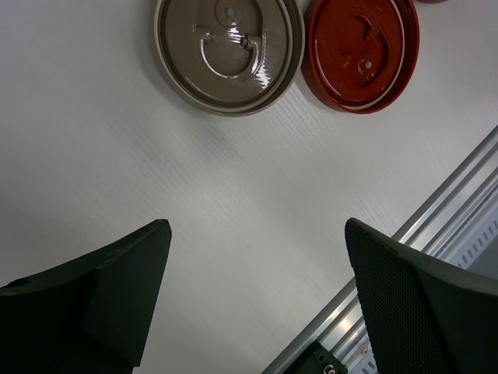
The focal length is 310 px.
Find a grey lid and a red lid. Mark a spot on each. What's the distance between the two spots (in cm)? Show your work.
Grey lid: pixel (230, 54), depth ≈ 23.3 cm
Red lid: pixel (362, 42), depth ≈ 27.1 cm
Offset in the image plane ≈ 11.9 cm
Depth offset = 27.1 - 23.3 = 3.8 cm
Distance = √(offset in the image plane² + depth offset²) = √(11.9² + 3.8²) = 12.5 cm
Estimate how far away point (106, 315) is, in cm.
8.9
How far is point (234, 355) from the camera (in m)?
0.306
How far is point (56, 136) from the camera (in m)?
0.208
